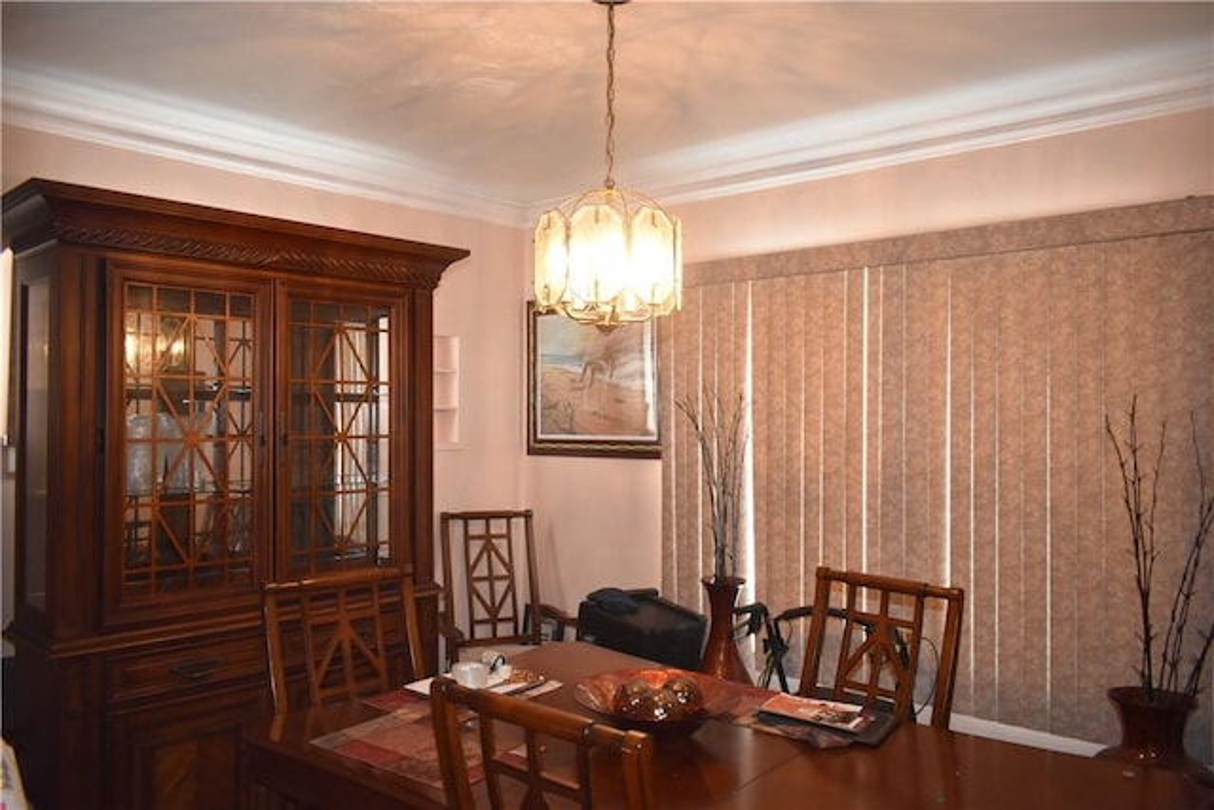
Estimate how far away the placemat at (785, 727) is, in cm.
212.5
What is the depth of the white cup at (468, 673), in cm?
229.9
